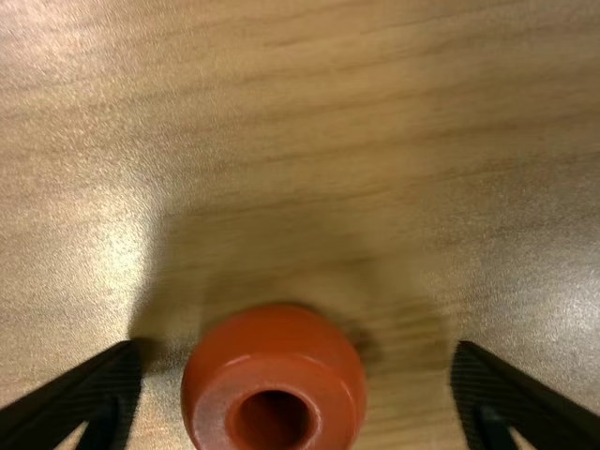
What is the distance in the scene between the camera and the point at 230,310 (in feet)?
0.309

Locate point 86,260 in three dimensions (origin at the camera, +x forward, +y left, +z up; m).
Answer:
(0.090, 0.051, -0.008)

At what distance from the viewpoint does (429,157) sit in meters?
0.084

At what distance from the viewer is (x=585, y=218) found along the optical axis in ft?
0.294

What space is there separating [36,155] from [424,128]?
0.089 metres

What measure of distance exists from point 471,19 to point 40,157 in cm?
10.0

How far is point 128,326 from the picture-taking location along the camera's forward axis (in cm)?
9.5

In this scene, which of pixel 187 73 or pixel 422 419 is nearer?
pixel 187 73

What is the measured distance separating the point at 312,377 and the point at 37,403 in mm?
50

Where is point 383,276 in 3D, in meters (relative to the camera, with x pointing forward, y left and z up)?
(0.092, -0.023, -0.013)

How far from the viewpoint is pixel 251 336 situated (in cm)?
7.8

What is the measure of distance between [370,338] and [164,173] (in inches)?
2.65

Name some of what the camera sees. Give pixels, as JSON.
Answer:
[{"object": "orange ring", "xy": [273, 342]}]

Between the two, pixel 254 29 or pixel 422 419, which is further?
pixel 422 419

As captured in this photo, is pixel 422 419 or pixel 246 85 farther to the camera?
pixel 422 419

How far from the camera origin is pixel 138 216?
87 mm

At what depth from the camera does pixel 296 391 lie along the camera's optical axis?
77mm

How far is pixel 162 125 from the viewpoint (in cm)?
8.1
